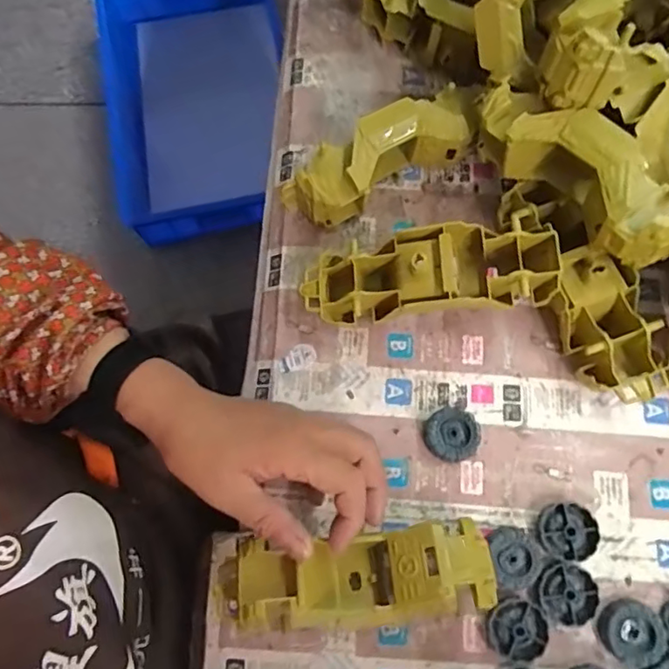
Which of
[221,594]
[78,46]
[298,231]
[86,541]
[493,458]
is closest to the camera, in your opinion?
[86,541]

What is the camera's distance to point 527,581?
1.257ft

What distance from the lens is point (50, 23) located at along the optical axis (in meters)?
1.553

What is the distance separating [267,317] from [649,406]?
29.7cm

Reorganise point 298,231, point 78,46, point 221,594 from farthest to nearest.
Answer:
point 78,46
point 298,231
point 221,594

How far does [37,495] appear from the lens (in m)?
0.303

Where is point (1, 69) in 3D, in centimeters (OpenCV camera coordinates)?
(-88.6, -70.5, 150.0)

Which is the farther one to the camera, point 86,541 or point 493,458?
point 493,458

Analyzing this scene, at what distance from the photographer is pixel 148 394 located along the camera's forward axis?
368mm

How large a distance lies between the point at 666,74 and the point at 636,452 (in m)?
0.261

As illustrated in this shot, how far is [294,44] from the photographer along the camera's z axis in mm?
532

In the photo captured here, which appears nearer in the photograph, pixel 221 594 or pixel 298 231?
pixel 221 594

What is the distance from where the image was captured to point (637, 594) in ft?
1.276

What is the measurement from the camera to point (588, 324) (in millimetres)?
413

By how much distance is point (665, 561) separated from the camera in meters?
0.394

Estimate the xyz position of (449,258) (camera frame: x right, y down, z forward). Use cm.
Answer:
(7.9, -5.2, 39.0)

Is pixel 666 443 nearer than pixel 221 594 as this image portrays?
No

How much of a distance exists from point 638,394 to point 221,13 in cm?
149.0

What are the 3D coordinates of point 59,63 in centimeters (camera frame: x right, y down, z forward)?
(-71.5, -70.6, 146.9)

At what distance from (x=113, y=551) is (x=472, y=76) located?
17.99 inches

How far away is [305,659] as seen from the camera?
1.266ft

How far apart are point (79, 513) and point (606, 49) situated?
0.426 m

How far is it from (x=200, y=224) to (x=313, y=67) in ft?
2.601
